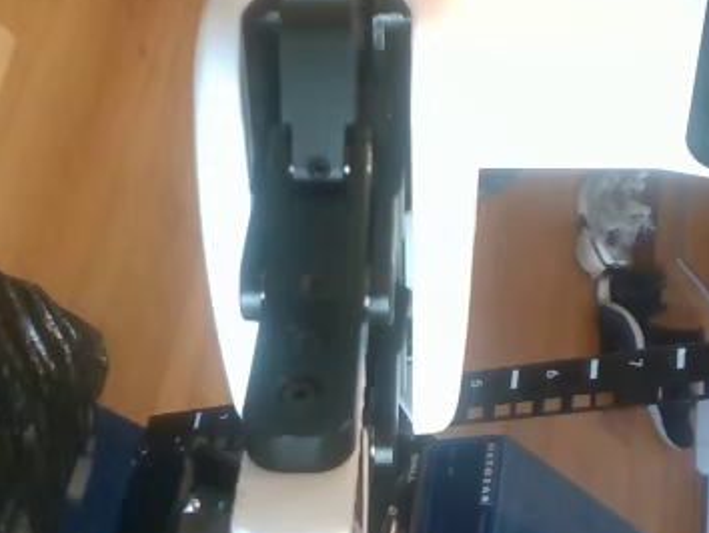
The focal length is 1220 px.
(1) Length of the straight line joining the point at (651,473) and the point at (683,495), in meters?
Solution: approx. 0.157 meters
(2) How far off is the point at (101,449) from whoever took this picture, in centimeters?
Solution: approx. 74.0 centimeters
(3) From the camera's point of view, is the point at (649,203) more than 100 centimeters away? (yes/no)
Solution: yes
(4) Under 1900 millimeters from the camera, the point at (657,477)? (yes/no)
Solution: no
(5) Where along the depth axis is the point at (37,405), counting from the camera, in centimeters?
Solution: approx. 64.1 centimeters
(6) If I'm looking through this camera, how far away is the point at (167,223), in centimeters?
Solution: approx. 204.0 centimeters
